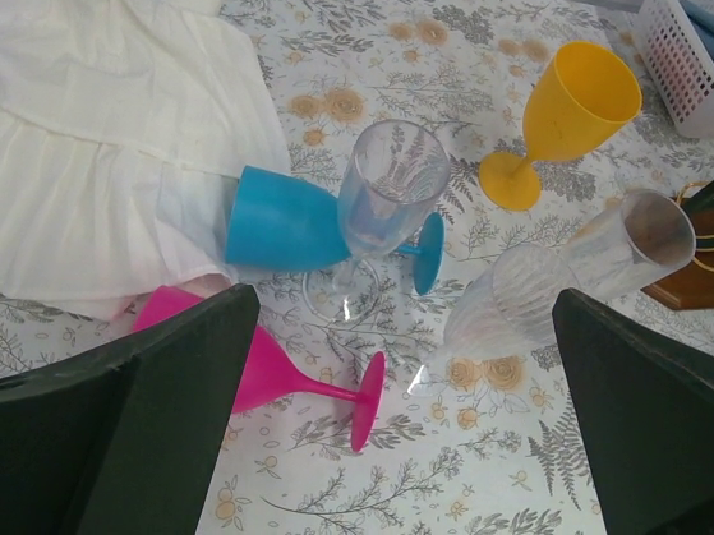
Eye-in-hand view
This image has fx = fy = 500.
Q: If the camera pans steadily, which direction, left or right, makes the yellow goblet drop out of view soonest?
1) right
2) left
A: 2
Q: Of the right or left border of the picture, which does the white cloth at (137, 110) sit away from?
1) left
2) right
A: 2
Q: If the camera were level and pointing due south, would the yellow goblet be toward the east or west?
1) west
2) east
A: 1
